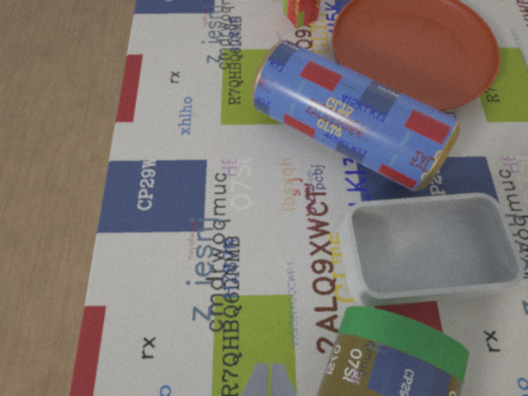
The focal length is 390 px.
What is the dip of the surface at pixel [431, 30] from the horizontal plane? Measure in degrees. 0
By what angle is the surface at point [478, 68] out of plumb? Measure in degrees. 68
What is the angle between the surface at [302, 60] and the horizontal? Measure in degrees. 3
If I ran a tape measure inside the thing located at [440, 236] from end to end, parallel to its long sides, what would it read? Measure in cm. 9
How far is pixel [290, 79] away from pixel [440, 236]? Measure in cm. 14
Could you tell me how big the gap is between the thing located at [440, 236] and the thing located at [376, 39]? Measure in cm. 7
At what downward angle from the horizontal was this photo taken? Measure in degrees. 65
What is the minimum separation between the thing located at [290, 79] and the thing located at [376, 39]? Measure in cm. 1
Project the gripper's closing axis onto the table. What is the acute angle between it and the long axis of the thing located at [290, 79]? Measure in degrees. 30
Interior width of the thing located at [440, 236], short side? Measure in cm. 5
